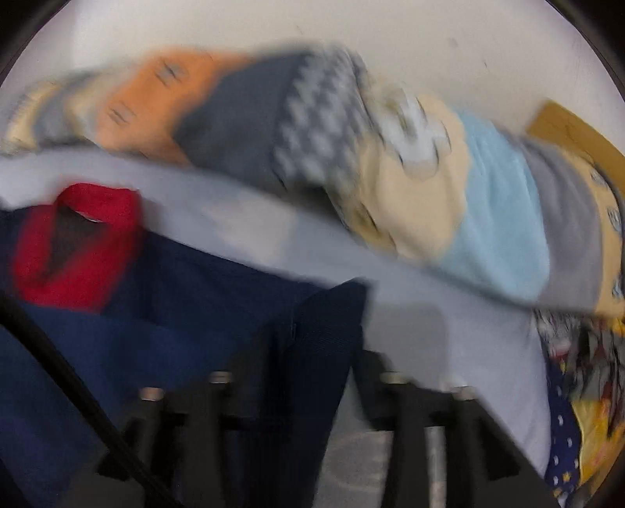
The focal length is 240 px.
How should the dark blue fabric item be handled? Grip it gently and avoid tugging
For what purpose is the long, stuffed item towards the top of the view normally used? Resting or supporting the body
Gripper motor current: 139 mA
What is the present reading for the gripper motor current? The gripper motor current is 139 mA.
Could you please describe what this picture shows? A dark gripper is positioned at a navy garment with a red collar, which lies on a pale sheet near a long, multicoloured patchwork bolster.
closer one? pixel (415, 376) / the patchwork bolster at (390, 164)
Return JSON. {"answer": "pixel (415, 376)"}
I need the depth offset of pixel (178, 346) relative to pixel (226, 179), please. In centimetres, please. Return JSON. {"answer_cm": -10.8}
